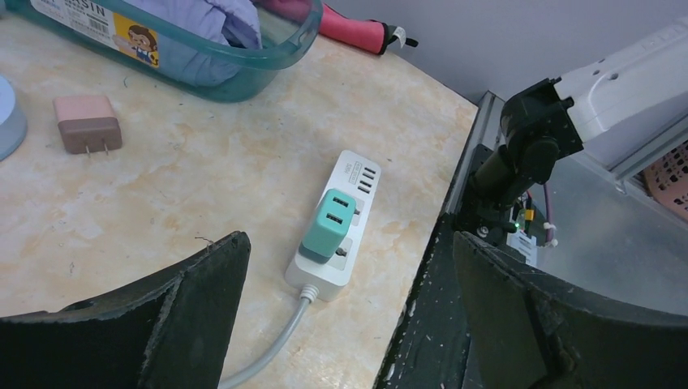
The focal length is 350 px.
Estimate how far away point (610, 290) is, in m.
0.46
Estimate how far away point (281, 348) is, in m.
0.26
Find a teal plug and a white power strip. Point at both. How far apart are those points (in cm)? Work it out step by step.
Teal plug: pixel (328, 230), depth ~ 25.3 cm
White power strip: pixel (354, 178), depth ~ 36.0 cm
Difference in the image plane ~ 4.7 cm
Depth difference = 36.0 - 25.3 = 10.7 cm
Straight-line distance = sqrt(difference in the image plane**2 + depth difference**2) = sqrt(4.7**2 + 10.7**2) = 11.7 cm
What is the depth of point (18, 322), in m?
0.05
